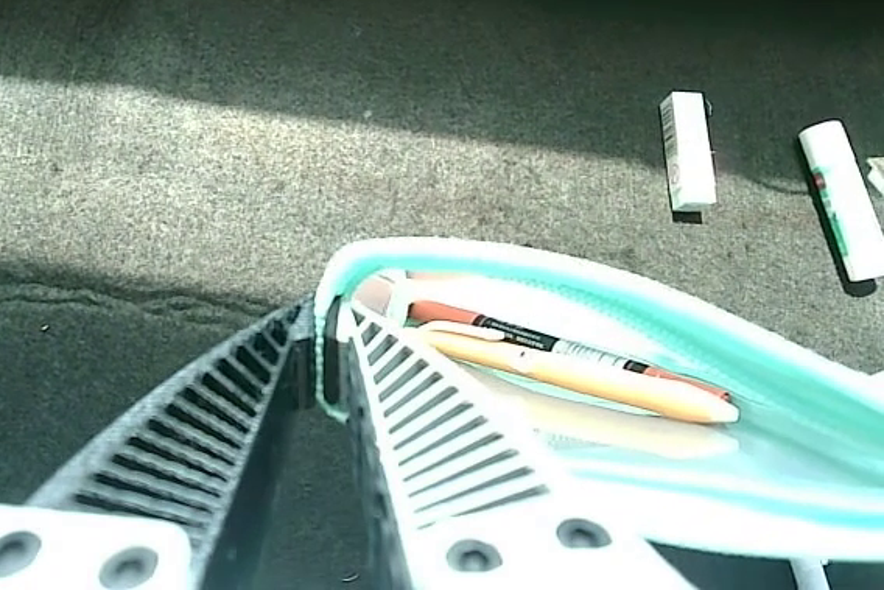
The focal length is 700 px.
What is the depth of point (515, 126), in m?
0.343
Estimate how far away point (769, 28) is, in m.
0.362
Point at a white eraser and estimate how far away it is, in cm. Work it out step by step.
Position in the image: (687, 151)
Edges: (683, 90), (693, 216)
Apparent size = √((693 - 683)² + (216 - 90)²) = 126 px
Actual size ≈ 6.2 cm
Distance from the camera = focal length × actual size / apparent size = 700 × 6.2 / 126 = 34.4 cm
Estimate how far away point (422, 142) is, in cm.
33.9
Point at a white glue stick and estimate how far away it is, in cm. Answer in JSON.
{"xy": [841, 196], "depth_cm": 33.6}
